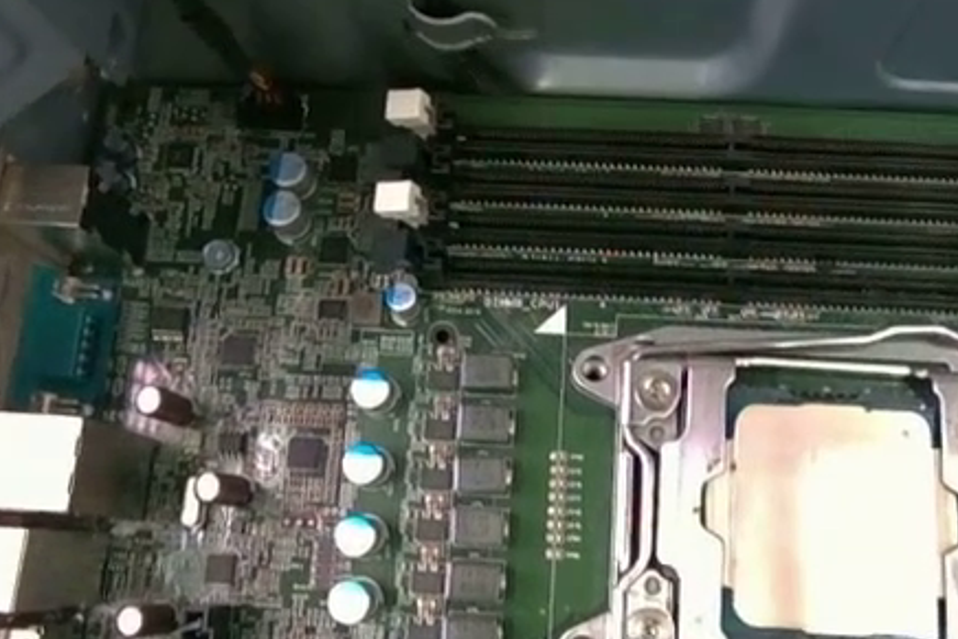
<question>check: width of the cpu seen at x=827, y=501 < 0.1 meters?</question>
<answer>Yes.</answer>
